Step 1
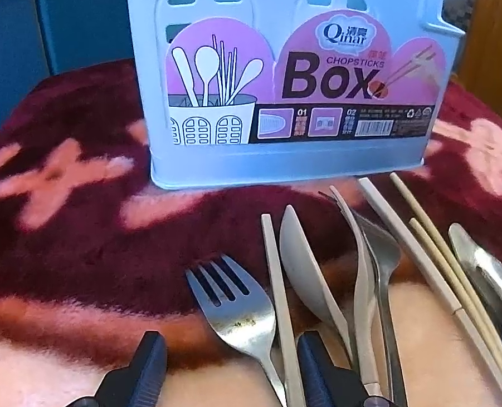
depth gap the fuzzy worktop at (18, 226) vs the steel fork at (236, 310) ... 4.3 centimeters
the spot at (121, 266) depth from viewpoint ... 14.2 centimeters
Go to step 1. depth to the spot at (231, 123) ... 17.6 centimeters
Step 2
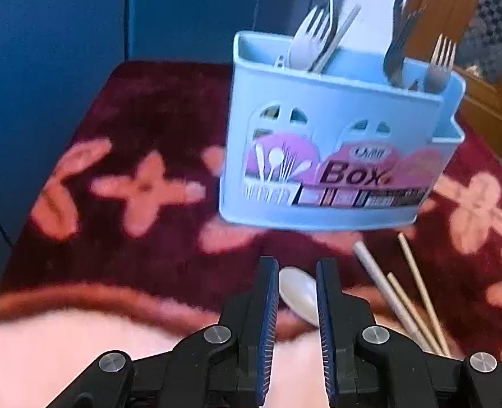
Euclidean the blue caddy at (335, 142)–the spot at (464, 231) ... 18.9 centimeters
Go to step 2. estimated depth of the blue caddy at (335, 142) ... 23.0 centimeters
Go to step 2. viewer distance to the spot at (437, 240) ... 29.3 centimeters
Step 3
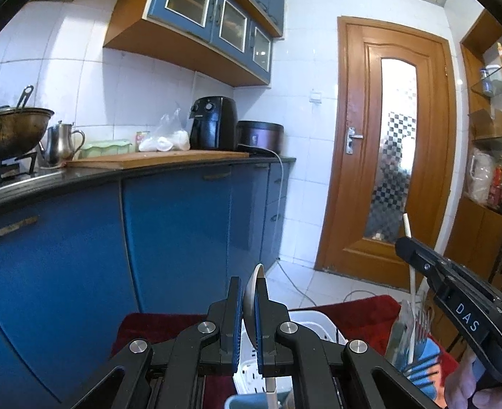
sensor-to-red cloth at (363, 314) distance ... 35.7 centimeters
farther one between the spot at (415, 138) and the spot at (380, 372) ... the spot at (415, 138)
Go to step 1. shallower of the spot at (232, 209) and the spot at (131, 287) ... the spot at (131, 287)
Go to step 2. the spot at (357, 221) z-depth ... 29.5 centimeters
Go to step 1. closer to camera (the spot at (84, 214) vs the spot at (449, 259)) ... the spot at (449, 259)
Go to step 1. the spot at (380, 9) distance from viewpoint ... 14.5 centimeters
